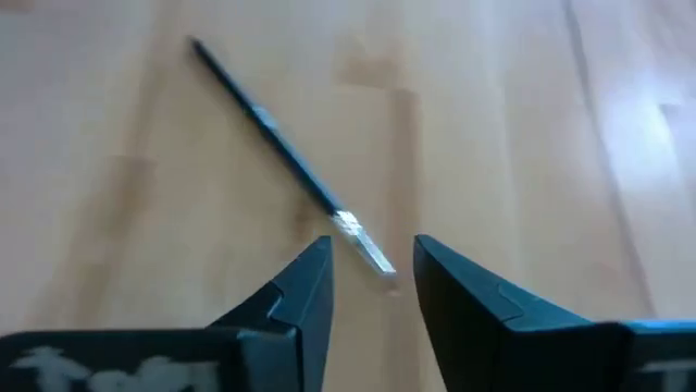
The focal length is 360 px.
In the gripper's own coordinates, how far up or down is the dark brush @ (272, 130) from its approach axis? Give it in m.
up: 0.03
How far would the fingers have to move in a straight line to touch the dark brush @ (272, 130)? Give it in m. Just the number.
0.07
